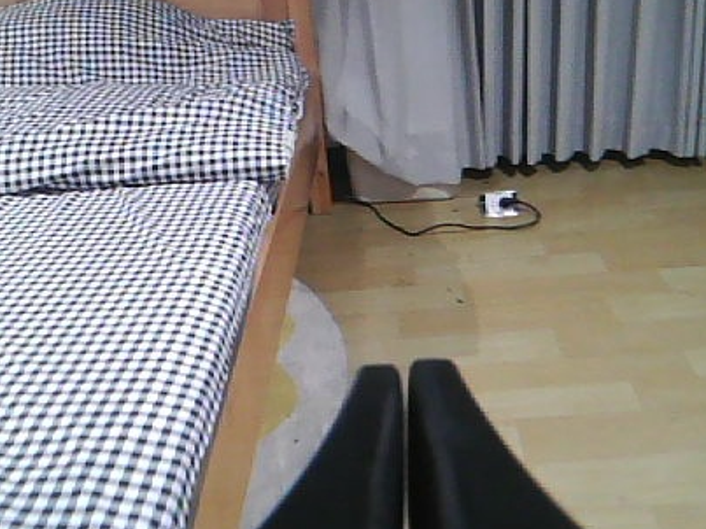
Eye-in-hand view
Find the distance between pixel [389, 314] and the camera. About 203.4 centimetres
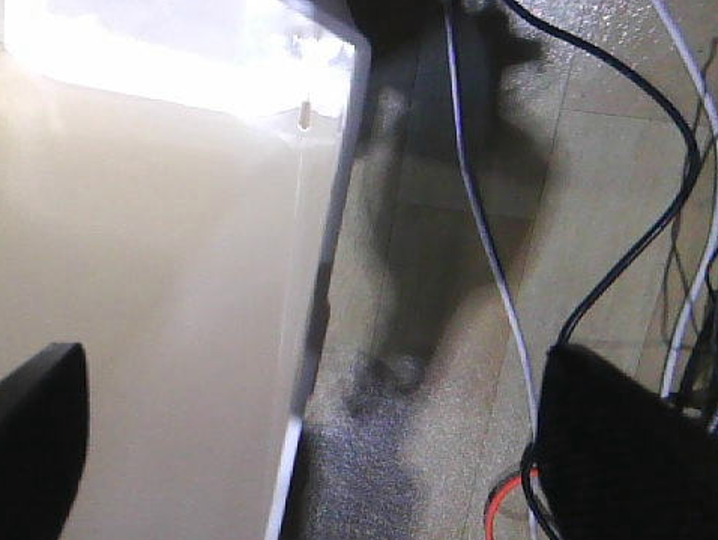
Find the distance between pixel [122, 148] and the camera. About 51.9 centimetres
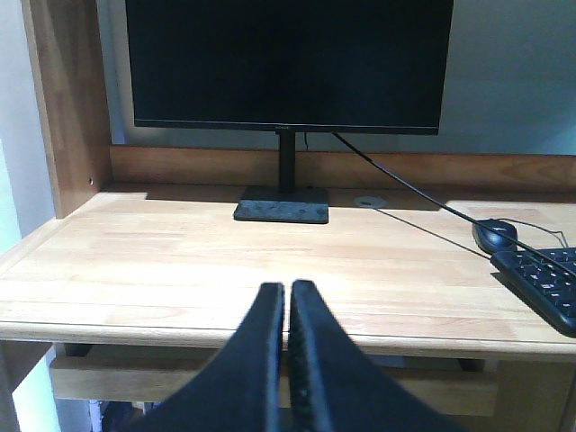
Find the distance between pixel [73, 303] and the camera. About 53.7 centimetres
